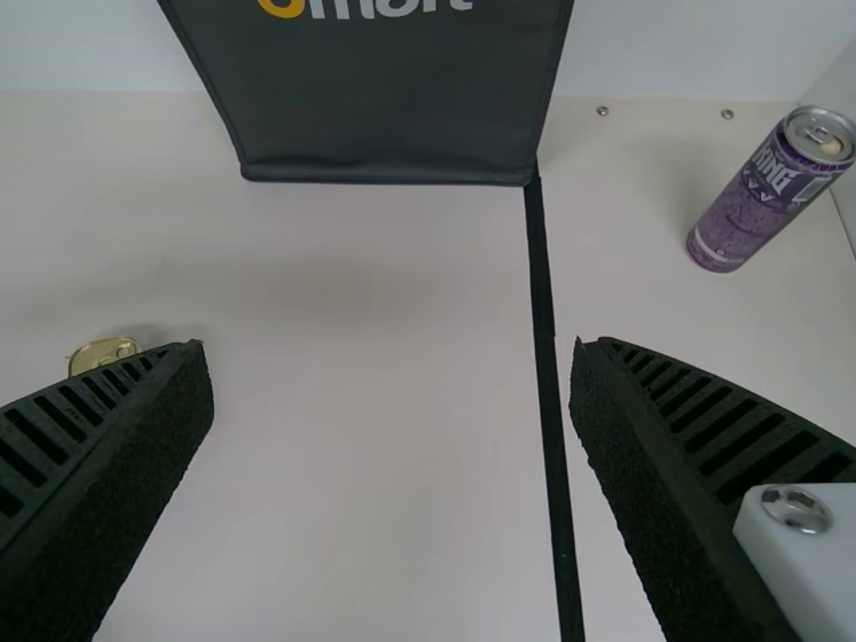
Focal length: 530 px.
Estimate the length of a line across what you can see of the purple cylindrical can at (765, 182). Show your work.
Actual size ~ 5.8 cm
Edges: (746, 162), (796, 216)
Apparent size = sqrt((796 - 746)**2 + (216 - 162)**2) = 74 px
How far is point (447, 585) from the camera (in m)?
0.39
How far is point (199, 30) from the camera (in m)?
0.39
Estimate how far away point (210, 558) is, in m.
0.39
